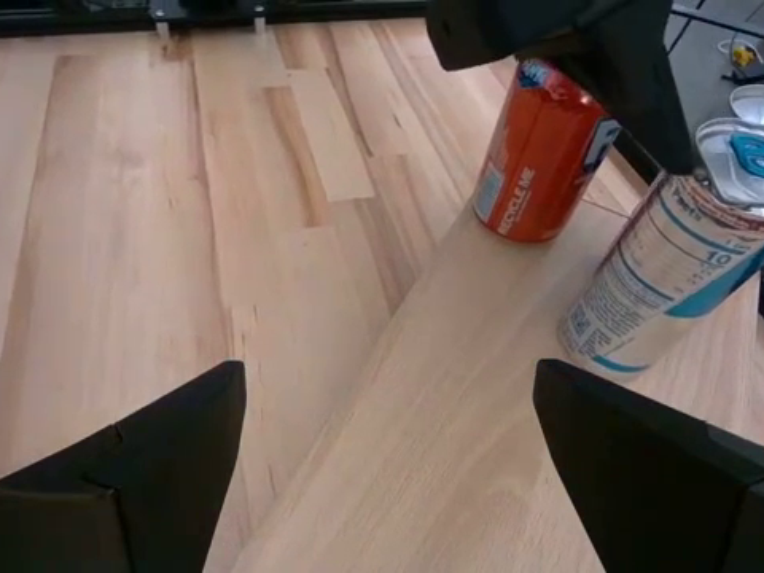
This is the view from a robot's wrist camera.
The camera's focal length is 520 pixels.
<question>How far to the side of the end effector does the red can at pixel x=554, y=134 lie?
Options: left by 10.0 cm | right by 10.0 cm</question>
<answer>right by 10.0 cm</answer>
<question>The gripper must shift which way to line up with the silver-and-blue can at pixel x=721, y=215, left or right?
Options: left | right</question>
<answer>right</answer>
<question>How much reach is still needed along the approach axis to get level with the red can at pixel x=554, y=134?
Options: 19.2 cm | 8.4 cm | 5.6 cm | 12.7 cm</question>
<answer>19.2 cm</answer>
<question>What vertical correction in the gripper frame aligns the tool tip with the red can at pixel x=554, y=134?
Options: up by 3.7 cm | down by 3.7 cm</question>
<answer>up by 3.7 cm</answer>
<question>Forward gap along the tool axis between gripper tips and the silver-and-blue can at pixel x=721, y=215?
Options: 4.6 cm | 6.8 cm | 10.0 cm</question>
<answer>10.0 cm</answer>
